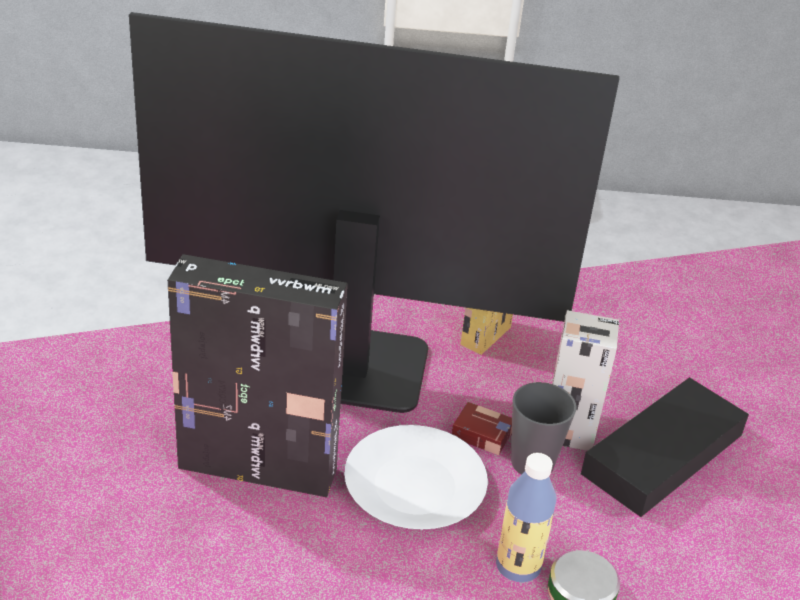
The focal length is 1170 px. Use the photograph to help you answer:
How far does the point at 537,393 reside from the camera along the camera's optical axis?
1.600 metres

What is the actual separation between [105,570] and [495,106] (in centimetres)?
74.5

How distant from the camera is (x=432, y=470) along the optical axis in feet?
5.238

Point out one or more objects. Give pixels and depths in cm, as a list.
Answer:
- box (585, 371): 157.2 cm
- can (583, 577): 142.8 cm

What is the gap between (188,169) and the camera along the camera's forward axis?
1587 mm

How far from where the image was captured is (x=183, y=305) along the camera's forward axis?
1.398 meters

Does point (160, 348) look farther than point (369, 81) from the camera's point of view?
Yes

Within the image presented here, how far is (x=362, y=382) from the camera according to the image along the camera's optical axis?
172.0cm

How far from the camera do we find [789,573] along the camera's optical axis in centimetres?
150.3

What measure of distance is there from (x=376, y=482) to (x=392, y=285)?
0.913ft

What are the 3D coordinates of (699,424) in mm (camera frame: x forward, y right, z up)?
(1651, 421, -175)

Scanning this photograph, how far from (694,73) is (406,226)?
245.9 centimetres

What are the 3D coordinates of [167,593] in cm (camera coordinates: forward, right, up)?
(140.6, -27.8, -35.1)

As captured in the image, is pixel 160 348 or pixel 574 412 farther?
pixel 160 348

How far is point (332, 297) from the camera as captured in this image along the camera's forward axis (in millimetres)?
1375

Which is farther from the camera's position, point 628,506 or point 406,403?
point 406,403

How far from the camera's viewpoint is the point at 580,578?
4.680 ft

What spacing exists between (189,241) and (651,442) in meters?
0.702
